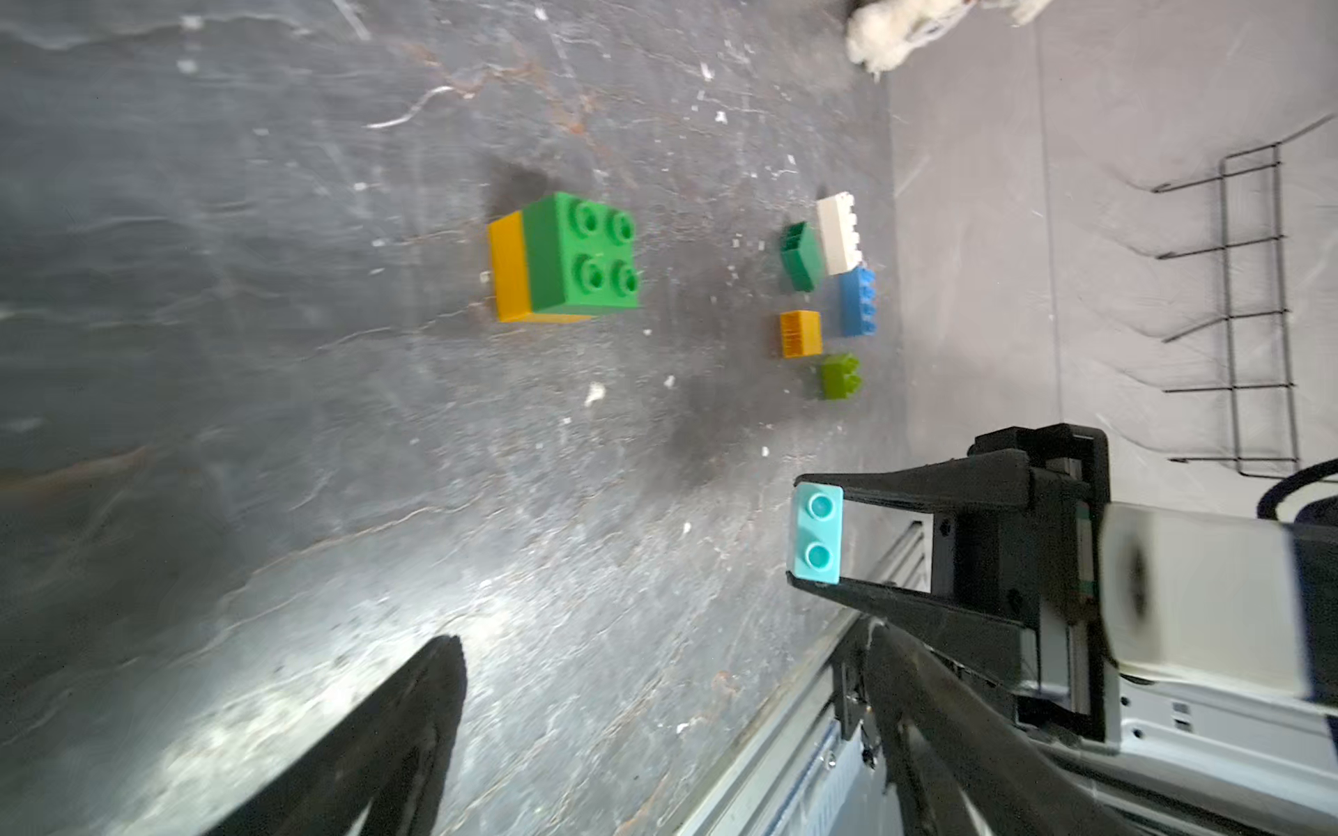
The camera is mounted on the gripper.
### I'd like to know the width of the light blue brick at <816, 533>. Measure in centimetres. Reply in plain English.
The light blue brick at <816, 533> is roughly 1.8 centimetres across.

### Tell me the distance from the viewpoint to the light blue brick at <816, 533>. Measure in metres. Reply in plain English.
The distance from the camera to the light blue brick at <816, 533> is 0.170 metres.

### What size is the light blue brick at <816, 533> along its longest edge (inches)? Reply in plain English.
Measured along its longest side, the light blue brick at <816, 533> is about 1.3 inches.

